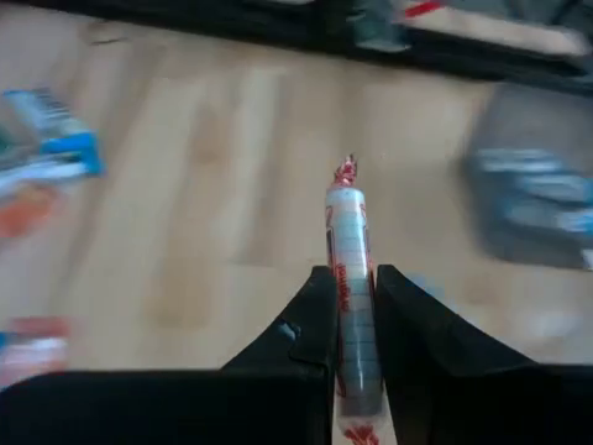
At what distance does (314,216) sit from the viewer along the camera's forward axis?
1.032 feet

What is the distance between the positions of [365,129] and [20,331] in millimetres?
306

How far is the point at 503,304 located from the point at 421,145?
0.168 metres

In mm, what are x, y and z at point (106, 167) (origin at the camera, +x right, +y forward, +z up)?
(-143, 314, 42)

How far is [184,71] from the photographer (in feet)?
1.298

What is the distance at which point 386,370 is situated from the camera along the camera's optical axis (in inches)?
3.41

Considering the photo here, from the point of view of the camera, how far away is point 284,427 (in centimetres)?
3.6

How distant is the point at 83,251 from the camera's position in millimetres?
271

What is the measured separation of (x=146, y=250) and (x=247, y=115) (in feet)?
0.522

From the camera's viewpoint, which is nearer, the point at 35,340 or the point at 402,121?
the point at 35,340

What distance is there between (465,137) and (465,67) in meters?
0.118

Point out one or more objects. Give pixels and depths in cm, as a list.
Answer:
- red-and-white candy bar (349, 267): 10.8 cm

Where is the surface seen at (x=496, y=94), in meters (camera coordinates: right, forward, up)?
(0.233, 0.452, 0.149)

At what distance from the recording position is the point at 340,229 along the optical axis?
116 mm

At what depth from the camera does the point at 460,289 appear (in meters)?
0.294

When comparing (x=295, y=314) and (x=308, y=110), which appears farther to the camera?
(x=308, y=110)

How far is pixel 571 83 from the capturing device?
1.537ft

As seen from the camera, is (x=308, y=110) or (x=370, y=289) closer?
(x=370, y=289)
